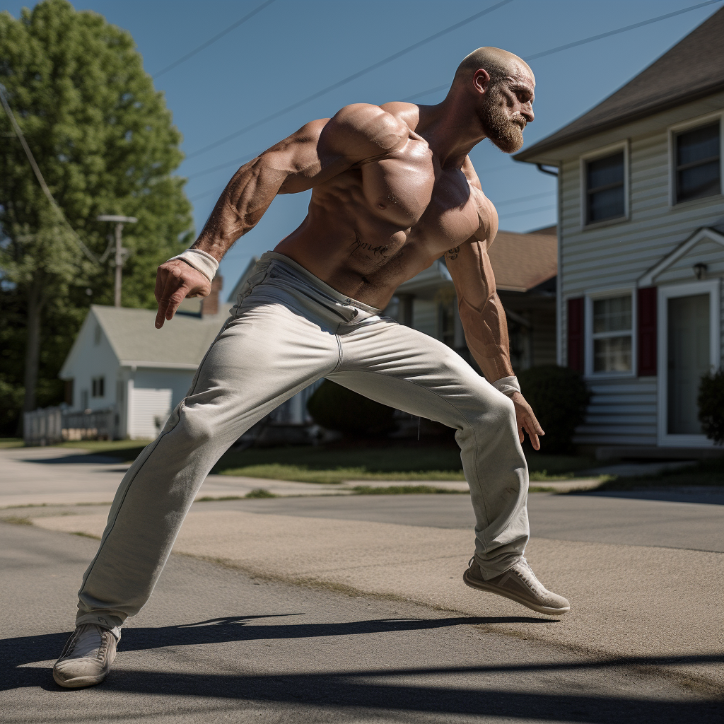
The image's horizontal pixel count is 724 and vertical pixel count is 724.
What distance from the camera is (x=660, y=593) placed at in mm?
3600

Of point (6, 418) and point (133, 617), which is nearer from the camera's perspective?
point (133, 617)

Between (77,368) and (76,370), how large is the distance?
0.71 feet

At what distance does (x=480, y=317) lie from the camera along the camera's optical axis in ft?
11.6

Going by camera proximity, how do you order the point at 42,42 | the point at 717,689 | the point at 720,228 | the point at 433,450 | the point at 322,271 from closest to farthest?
the point at 717,689, the point at 322,271, the point at 720,228, the point at 433,450, the point at 42,42

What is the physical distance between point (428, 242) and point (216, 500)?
642cm

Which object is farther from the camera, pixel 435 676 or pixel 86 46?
pixel 86 46

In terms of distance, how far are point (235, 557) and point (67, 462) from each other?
16.2 m

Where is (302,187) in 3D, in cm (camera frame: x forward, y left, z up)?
(281, 20, 58)

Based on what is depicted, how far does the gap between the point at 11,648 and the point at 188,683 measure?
0.82 metres

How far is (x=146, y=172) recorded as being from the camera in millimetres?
41094

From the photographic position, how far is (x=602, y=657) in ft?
8.87

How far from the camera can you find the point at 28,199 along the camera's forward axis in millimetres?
38531

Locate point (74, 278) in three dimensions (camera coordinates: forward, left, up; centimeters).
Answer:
(3959, 1345, 389)

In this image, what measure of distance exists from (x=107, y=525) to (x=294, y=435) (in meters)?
20.9

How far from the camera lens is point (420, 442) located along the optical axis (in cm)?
1862

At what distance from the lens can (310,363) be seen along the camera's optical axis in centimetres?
278

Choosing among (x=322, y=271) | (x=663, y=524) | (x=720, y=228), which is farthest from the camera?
(x=720, y=228)

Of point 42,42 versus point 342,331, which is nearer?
point 342,331

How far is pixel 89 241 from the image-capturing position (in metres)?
39.9

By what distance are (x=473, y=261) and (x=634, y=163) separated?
1280 cm

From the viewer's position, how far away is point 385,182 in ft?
9.61

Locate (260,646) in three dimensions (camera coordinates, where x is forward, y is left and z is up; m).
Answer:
(2.95, 0.35, -0.99)
